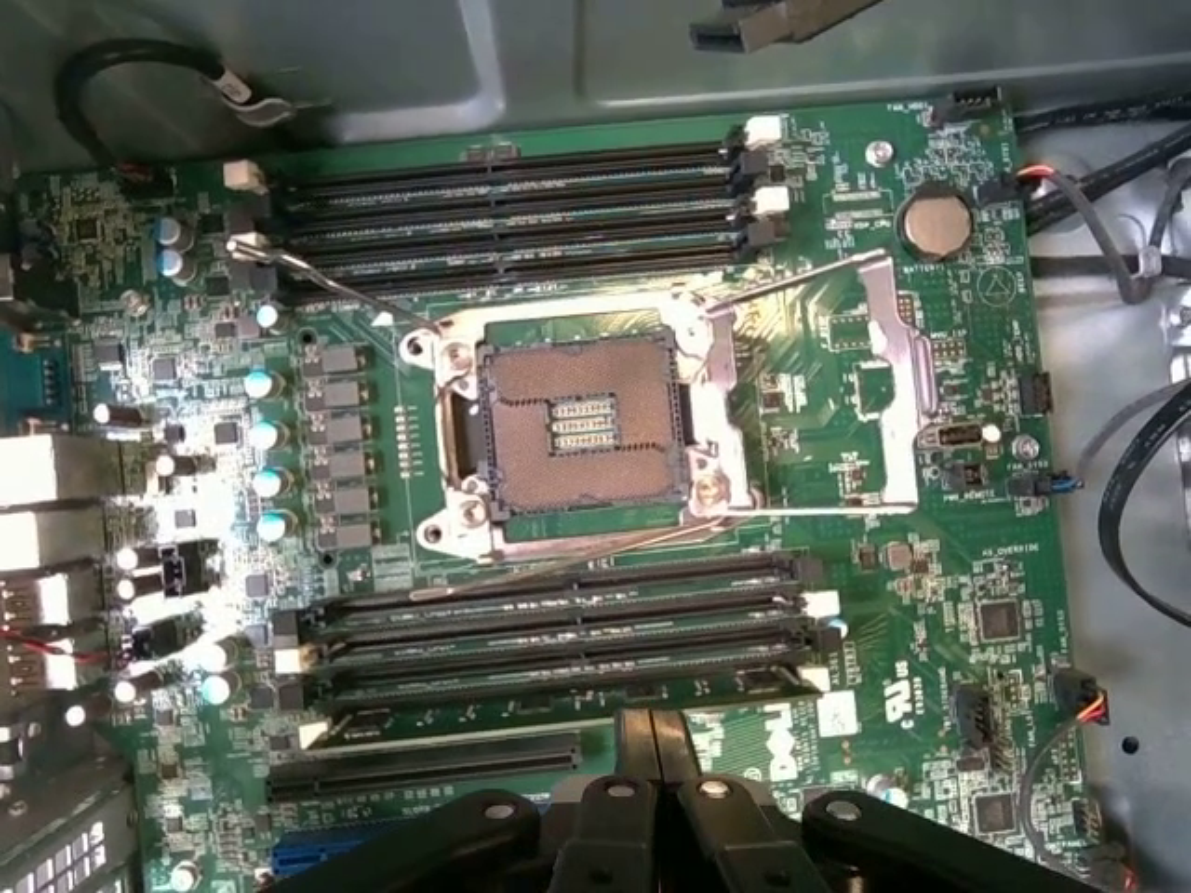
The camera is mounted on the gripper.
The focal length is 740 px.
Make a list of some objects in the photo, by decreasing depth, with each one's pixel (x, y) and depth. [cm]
- black cable: [1054, 266]; 24.1 cm
- black cable: [1164, 105]; 23.8 cm
- black cable: [1050, 209]; 23.4 cm
- metal CPU socket: [590, 423]; 22.0 cm
- black memory slot: [663, 157]; 22.0 cm
- black memory slot: [561, 237]; 21.9 cm
- black cable: [1028, 780]; 21.9 cm
- green motherboard: [501, 445]; 21.9 cm
- black memory slot: [507, 272]; 21.9 cm
- black memory slot: [588, 640]; 21.8 cm
- black memory slot: [425, 624]; 21.8 cm
- black memory slot: [566, 657]; 21.6 cm
- black memory slot: [304, 229]; 21.5 cm
- black expansion slot: [330, 774]; 21.3 cm
- black memory slot: [786, 564]; 21.3 cm
- black cable: [1117, 266]; 20.7 cm
- black cable: [71, 79]; 17.1 cm
- black cable: [1139, 454]; 16.5 cm

